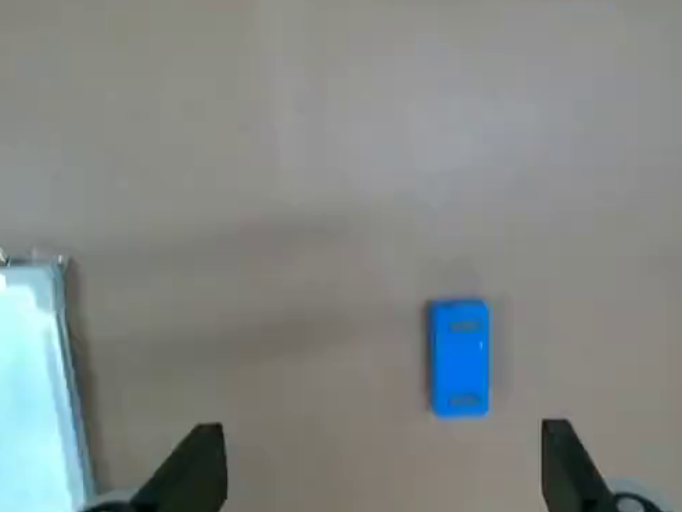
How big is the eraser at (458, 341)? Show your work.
True size ≈ 11.2 cm
Opposite edges: (458, 300), (458, 418)
Size in pixels = 418 - 300 = 118 px
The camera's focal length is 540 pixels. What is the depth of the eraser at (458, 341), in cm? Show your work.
Depth = focal length * true size / size in pixels = 540 * 11.2 / 118 = 51.3 cm
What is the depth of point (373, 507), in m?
0.54
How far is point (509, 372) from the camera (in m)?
0.54
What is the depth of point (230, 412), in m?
0.52
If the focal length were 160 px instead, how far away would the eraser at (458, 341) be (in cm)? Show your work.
Depth = focal length * true size / size in pixels = 160 * 11.2 / 118 = 15.2 cm
